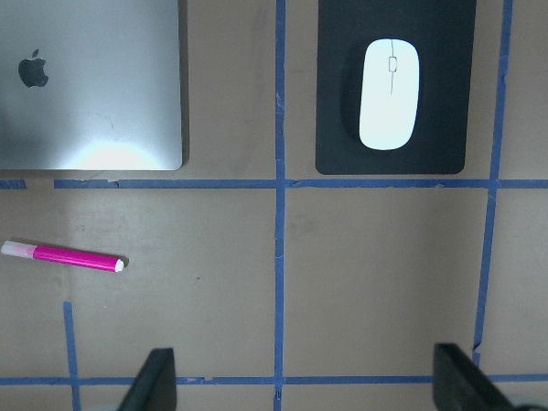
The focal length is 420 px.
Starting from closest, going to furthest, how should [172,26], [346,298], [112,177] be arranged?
[172,26] → [112,177] → [346,298]

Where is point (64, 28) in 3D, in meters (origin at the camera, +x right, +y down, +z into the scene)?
(-0.216, -0.182, 0.432)

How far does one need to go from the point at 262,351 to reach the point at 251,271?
0.101 m

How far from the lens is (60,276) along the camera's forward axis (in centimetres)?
48.8

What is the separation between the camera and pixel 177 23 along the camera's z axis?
1.419ft

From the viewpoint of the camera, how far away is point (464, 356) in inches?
5.31

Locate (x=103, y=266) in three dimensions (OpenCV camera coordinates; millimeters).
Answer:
(-190, 69, 474)

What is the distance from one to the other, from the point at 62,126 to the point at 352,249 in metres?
0.345

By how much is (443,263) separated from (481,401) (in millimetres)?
404

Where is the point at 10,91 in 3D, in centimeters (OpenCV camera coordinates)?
(-27.8, -12.0, 44.3)

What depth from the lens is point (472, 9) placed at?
1.437 ft

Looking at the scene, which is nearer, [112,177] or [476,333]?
[112,177]

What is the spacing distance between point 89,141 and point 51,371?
284mm

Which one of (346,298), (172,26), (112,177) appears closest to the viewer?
(172,26)

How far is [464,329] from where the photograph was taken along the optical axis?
0.508m

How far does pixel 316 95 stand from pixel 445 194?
0.183 metres

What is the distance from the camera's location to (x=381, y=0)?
435 mm

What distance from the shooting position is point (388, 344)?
1.673 ft

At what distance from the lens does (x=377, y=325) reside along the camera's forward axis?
0.505 meters

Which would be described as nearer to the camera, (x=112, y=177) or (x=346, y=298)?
(x=112, y=177)

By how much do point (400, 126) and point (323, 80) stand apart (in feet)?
0.311

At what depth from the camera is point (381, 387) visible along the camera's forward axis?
0.521 meters

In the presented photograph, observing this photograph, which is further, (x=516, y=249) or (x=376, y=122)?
(x=516, y=249)
